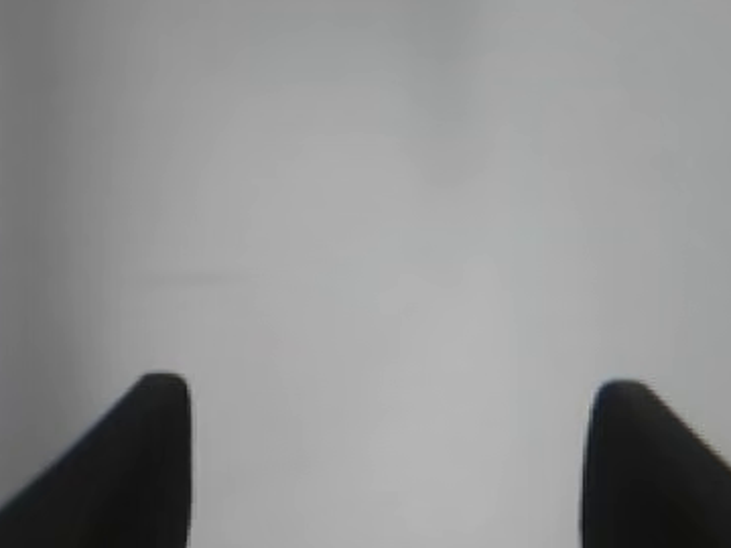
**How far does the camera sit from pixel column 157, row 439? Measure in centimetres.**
Around 10.2 centimetres.

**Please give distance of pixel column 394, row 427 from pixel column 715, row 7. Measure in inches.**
Approximately 6.7 inches.

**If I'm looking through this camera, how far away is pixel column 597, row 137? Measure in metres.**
Maybe 0.317 metres.

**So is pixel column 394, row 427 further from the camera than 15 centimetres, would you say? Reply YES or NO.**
YES

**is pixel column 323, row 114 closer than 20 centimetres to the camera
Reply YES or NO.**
NO

